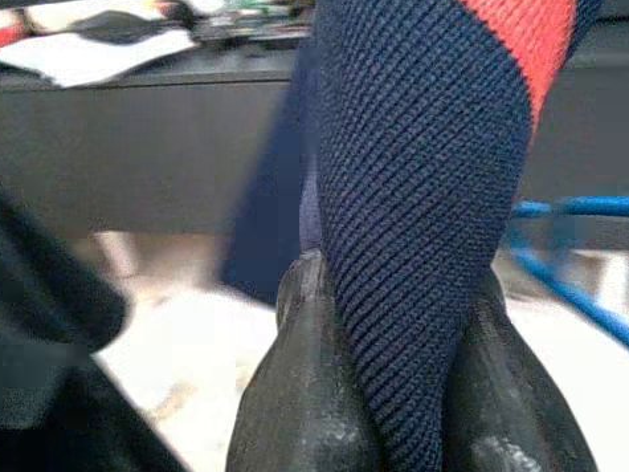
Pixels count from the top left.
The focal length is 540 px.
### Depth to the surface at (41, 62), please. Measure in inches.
Estimated at 39.0in.

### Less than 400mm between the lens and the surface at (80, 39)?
No.

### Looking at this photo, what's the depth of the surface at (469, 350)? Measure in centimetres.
The surface at (469, 350) sits about 6.2cm away.

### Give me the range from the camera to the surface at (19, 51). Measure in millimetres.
1047mm, roughly.

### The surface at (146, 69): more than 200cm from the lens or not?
No.

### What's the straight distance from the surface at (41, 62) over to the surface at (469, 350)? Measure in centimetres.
Straight line: 110.8cm.

